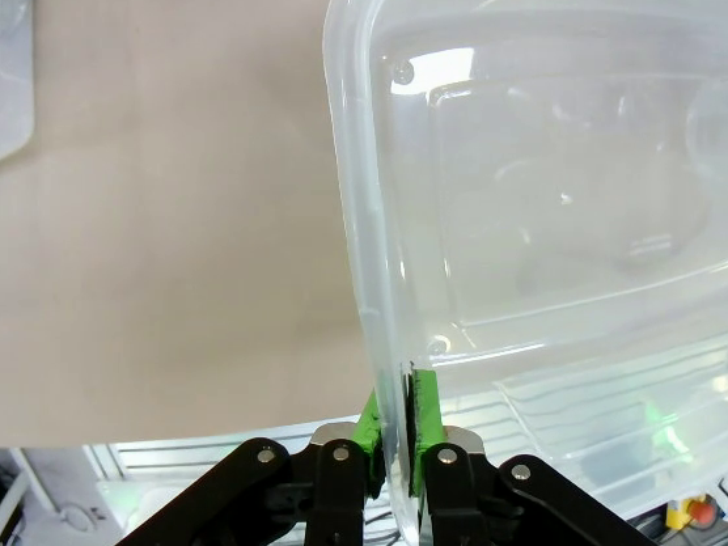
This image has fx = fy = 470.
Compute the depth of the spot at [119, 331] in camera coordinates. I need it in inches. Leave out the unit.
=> 14.0
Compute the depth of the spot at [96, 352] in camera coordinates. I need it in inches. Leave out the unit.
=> 14.2
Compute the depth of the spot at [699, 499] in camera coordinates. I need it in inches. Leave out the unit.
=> 24.0
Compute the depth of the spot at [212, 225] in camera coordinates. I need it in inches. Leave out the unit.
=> 13.2
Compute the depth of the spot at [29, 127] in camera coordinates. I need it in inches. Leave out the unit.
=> 11.4
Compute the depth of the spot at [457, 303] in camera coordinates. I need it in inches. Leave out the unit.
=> 13.1
